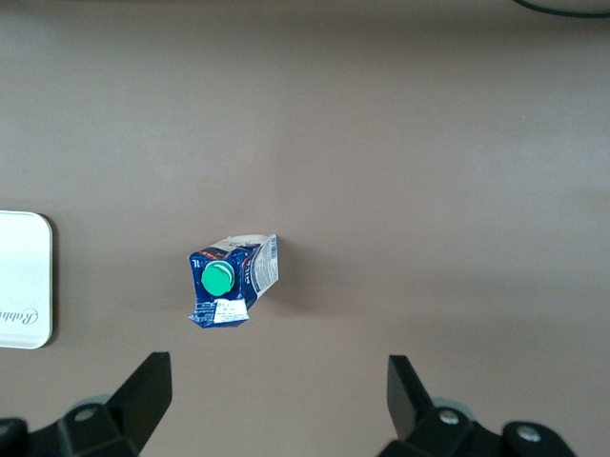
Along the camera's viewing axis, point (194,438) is 58.8 cm out.
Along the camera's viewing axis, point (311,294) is 56.0 cm out.
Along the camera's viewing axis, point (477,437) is 10.1 cm out.
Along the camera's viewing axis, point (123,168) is 56.4 cm out.
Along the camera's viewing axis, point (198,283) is 37.7 cm out.
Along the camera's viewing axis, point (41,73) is 56.1 cm out.
